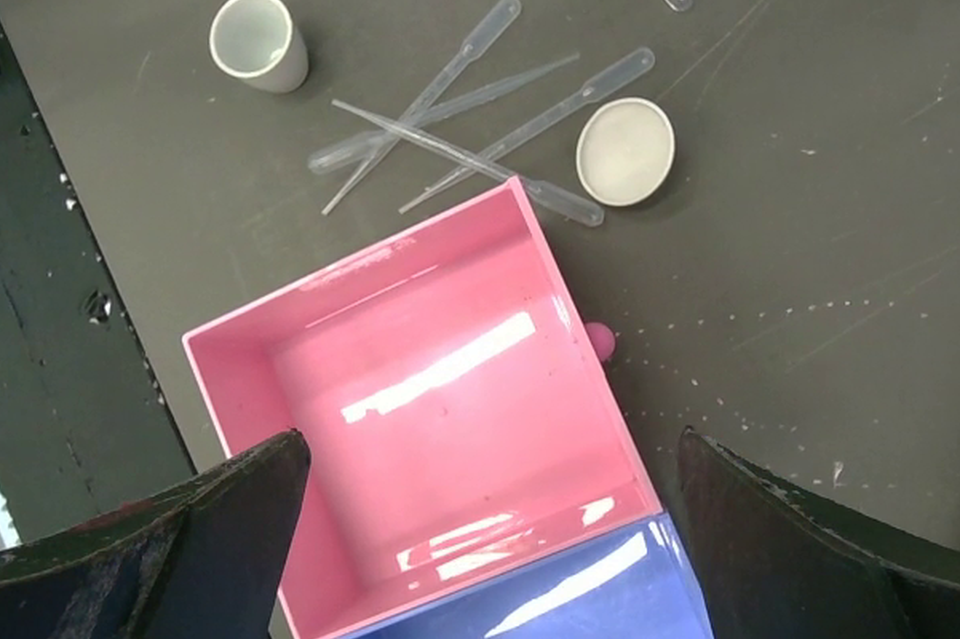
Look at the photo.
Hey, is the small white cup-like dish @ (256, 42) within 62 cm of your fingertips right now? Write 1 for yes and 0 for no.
1
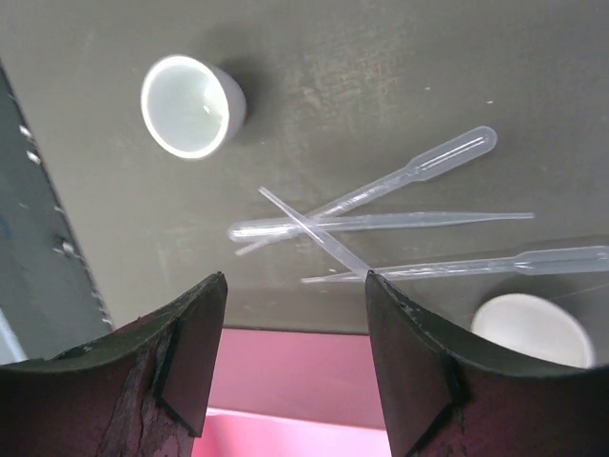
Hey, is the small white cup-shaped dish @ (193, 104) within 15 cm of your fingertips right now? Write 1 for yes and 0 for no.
1
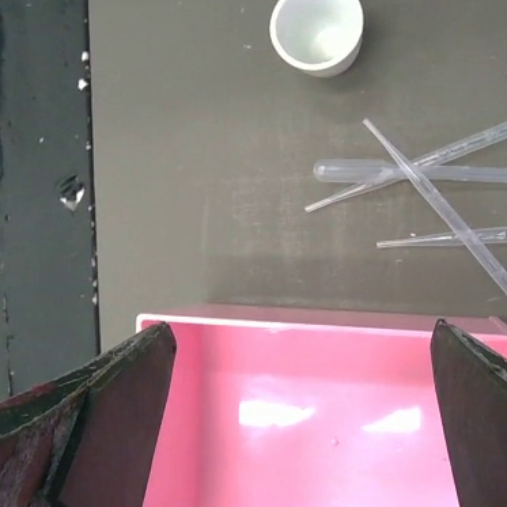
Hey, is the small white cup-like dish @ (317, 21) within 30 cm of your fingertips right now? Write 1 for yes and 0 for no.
1
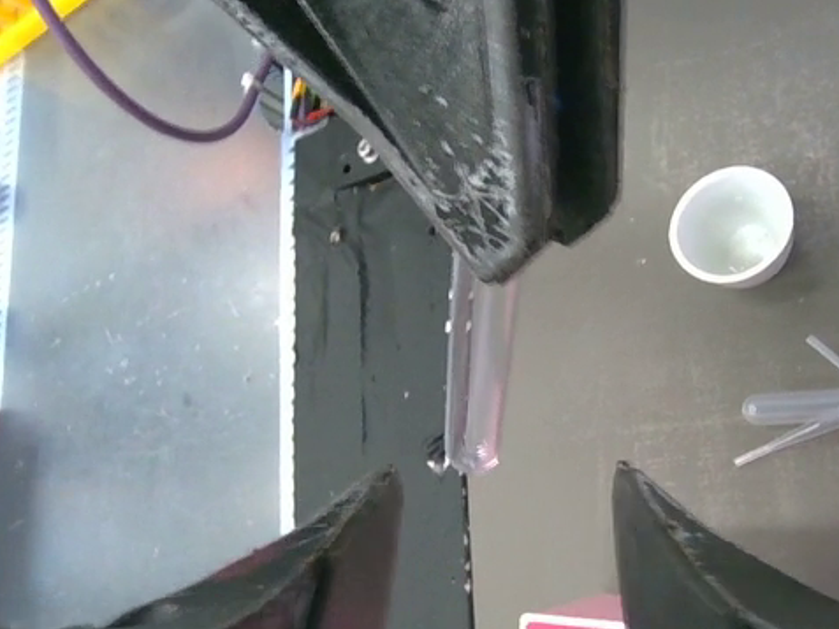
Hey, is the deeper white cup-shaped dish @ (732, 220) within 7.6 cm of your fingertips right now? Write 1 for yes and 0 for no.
0
